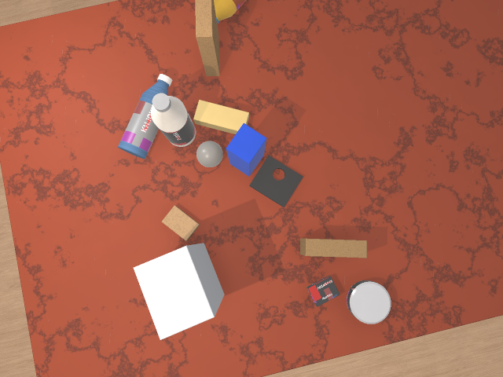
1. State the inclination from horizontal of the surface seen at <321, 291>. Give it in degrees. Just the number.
0
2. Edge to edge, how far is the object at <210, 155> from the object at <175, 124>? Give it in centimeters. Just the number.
2.6
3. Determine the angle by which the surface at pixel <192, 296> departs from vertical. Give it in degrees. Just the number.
90
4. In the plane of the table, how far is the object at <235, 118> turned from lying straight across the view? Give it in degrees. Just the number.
15
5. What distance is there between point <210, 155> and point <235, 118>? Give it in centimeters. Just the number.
10.2
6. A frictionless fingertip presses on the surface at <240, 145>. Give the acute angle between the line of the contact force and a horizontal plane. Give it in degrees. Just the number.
90
